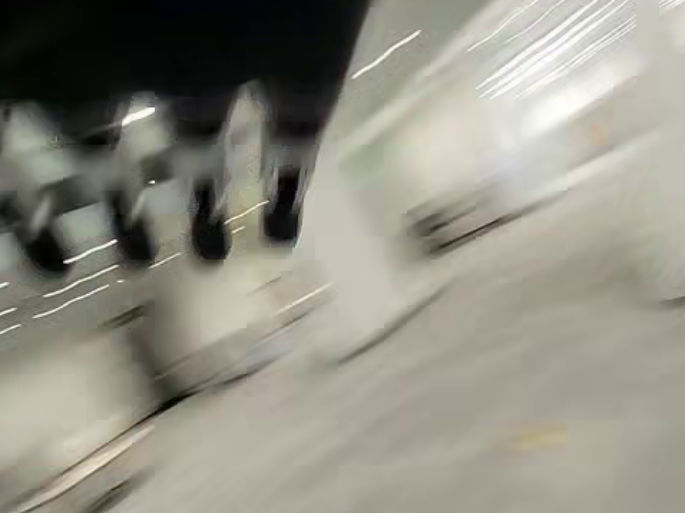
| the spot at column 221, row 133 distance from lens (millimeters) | 79 |
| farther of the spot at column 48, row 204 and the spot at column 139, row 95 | spot at column 48, row 204 |
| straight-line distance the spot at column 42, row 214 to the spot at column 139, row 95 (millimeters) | 60 |
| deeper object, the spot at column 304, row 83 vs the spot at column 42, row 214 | spot at column 42, row 214 |
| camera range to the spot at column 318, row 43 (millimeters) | 58 |
